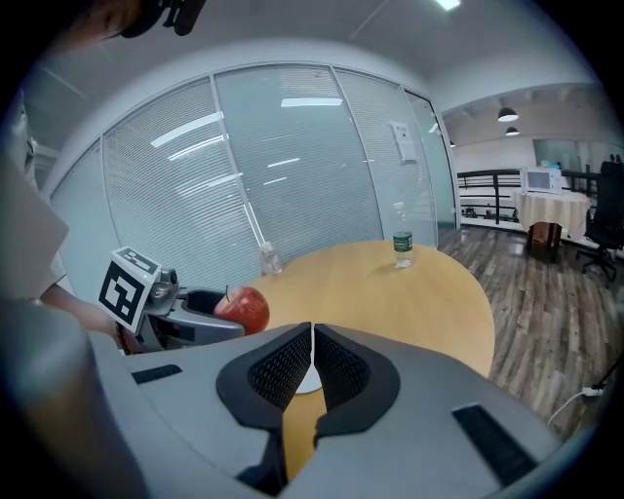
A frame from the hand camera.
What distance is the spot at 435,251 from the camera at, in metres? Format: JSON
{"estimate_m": 0.487}
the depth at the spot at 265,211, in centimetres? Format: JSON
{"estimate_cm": 96.7}
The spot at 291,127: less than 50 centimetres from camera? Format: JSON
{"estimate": false}
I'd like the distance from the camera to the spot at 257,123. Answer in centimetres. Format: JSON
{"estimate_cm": 81.4}
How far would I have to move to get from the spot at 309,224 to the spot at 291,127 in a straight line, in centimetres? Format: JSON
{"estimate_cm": 76.1}
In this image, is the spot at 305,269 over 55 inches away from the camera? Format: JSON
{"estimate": false}
